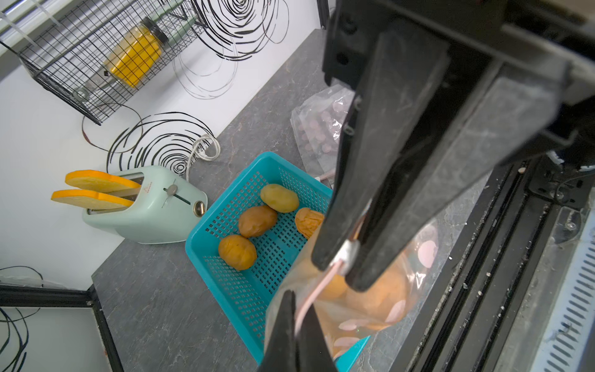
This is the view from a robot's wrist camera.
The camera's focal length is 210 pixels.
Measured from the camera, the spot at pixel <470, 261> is 0.36 metres away.
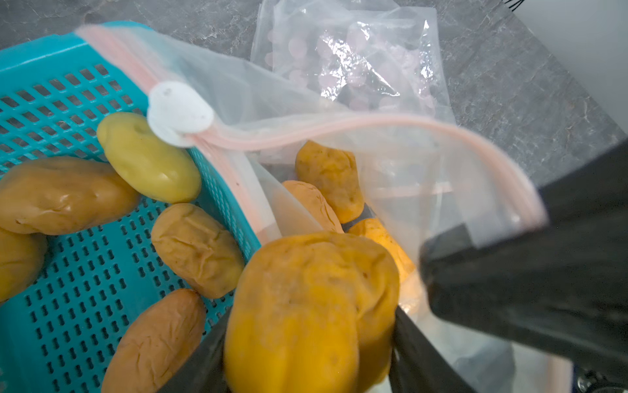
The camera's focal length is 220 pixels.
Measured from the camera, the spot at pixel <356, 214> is 0.22 metres away.
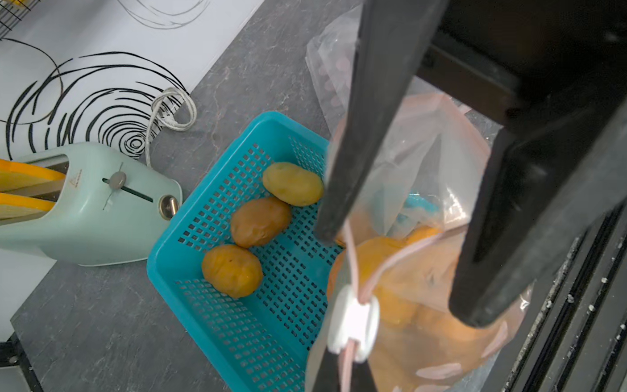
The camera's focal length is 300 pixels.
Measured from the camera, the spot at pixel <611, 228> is 0.32 metres away.
